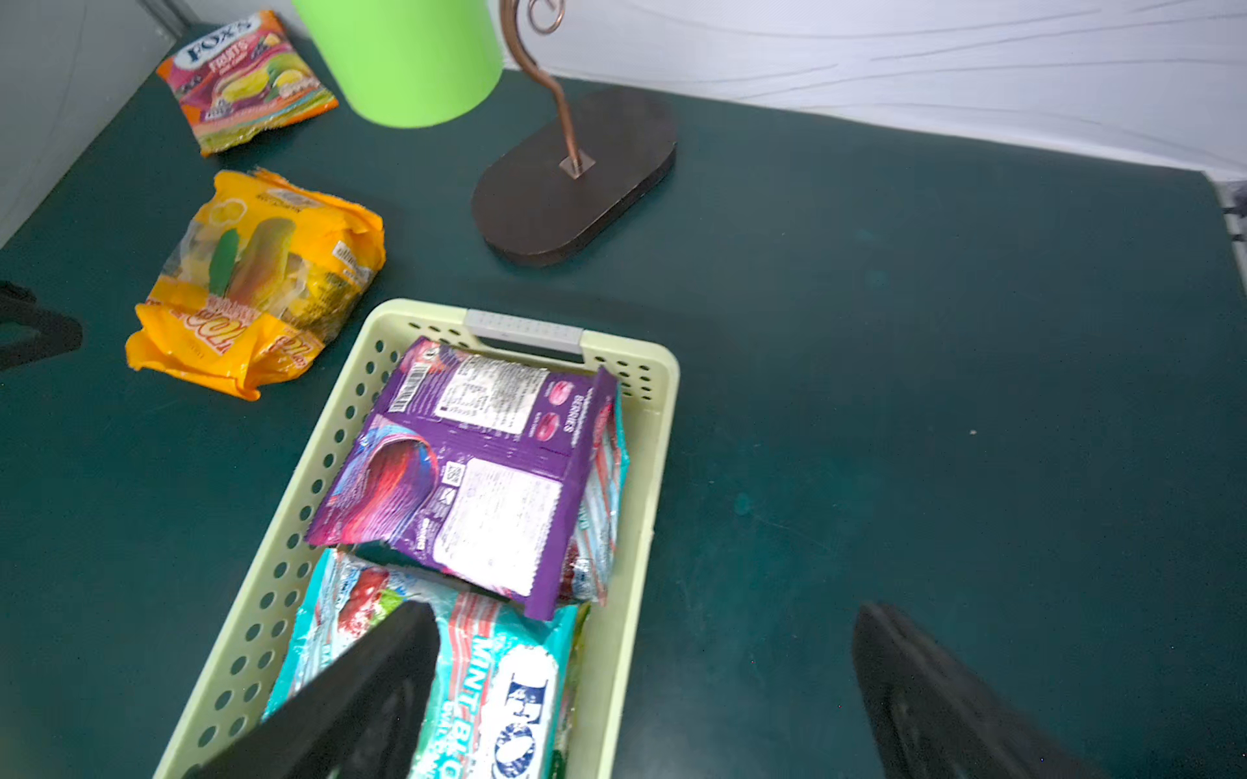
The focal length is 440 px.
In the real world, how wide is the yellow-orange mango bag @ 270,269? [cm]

14.6 cm.

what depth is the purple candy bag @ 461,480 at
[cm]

26.4 cm.

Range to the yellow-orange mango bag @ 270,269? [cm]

34.3 cm.

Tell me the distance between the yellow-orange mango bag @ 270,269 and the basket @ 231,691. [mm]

270 mm.

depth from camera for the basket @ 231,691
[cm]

23.1 cm.

